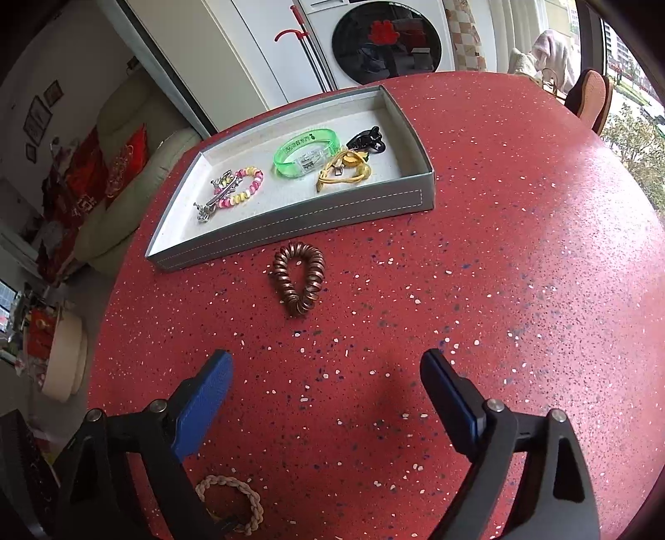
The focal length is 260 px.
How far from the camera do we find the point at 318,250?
184 mm

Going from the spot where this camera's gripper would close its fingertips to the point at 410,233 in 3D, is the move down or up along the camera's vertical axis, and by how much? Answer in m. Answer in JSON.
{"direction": "up", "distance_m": 0.073}

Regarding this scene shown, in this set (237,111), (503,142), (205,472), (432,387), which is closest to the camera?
(432,387)

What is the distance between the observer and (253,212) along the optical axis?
9.63 inches

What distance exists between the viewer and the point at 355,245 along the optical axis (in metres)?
0.188

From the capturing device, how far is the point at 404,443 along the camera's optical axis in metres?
0.115

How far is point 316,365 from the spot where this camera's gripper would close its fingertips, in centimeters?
3.0

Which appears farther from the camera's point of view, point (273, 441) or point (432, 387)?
point (273, 441)

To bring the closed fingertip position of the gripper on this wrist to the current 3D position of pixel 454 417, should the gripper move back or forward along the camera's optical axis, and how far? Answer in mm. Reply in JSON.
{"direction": "back", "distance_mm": 58}

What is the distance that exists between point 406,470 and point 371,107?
0.378m

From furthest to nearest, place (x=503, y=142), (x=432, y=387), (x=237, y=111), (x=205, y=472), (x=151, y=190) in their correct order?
1. (x=237, y=111)
2. (x=151, y=190)
3. (x=503, y=142)
4. (x=205, y=472)
5. (x=432, y=387)

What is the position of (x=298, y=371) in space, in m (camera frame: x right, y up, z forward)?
(-0.018, -0.056, 0.157)

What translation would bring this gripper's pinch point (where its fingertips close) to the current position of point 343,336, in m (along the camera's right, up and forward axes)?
(0.010, 0.004, 0.029)

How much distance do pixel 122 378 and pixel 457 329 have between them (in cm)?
33.9

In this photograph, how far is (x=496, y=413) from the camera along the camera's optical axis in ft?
0.200

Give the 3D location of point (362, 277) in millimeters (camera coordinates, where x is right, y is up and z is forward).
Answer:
(25, 4, 173)

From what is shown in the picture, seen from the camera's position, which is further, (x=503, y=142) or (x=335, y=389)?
(x=503, y=142)

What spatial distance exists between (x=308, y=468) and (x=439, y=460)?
0.250 ft

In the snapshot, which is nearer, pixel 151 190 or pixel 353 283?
pixel 353 283

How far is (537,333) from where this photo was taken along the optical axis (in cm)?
11.3

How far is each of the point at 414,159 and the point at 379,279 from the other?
11.6 centimetres

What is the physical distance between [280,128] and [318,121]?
5.5cm

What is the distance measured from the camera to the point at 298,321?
0.571ft

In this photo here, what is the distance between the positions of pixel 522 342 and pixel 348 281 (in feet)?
0.405

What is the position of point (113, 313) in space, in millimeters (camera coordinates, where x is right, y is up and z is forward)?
(-318, -45, 285)

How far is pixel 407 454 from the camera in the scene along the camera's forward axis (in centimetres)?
11.2

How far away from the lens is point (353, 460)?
119 millimetres
